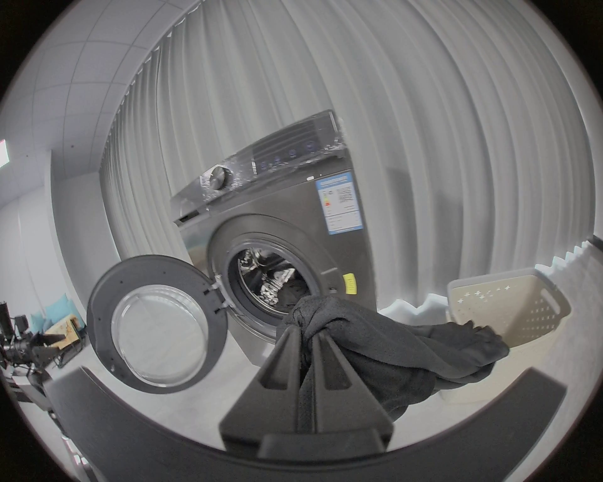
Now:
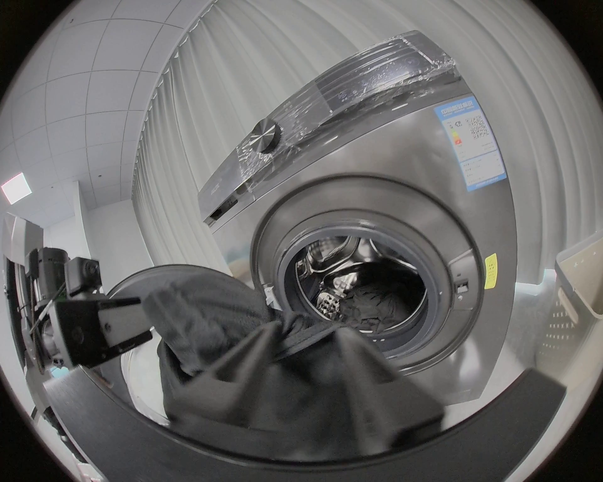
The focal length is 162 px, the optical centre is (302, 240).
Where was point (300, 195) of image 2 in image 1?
[237, 220]
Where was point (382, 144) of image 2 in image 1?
[282, 200]
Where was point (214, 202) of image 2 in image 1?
[182, 210]
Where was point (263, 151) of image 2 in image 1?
[216, 188]
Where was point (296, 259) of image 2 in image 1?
[236, 258]
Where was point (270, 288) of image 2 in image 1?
[219, 276]
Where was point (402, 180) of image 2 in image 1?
[292, 223]
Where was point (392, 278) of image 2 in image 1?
hidden
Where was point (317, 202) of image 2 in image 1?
[247, 226]
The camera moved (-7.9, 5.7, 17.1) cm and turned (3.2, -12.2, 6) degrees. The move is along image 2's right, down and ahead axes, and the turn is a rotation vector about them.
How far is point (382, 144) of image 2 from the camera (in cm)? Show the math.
Match in image 1: (282, 200)
Lens distortion: too large to triangulate
Depth by eye ≈ 17.7 cm
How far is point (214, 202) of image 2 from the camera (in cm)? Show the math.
Match in image 1: (182, 210)
Lens distortion: too large to triangulate
Depth by eye ≈ 35.8 cm
